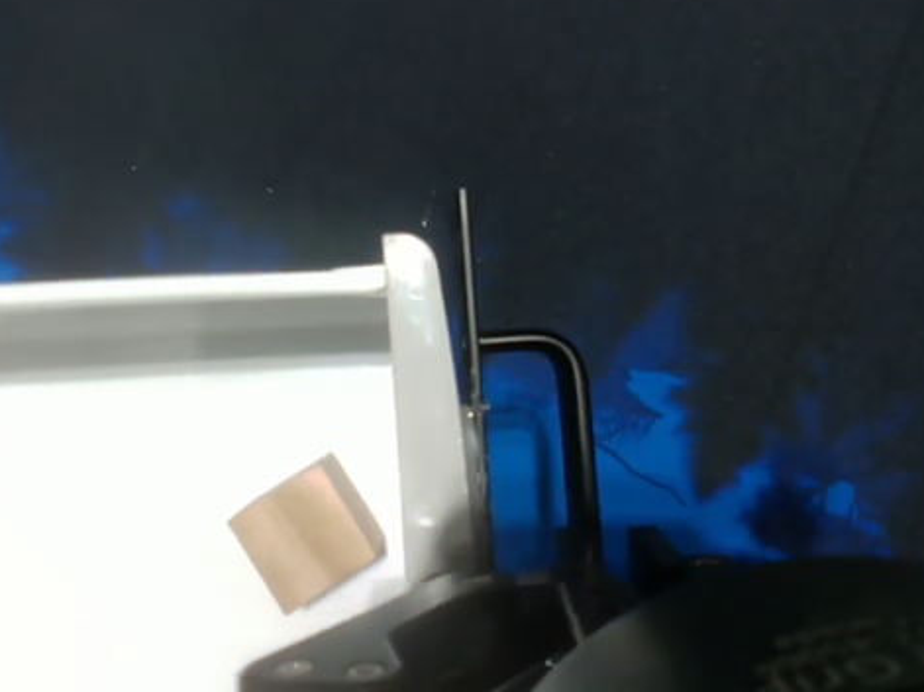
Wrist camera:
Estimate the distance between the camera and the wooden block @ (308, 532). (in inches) 9.4
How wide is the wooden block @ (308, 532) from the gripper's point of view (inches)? 1.3
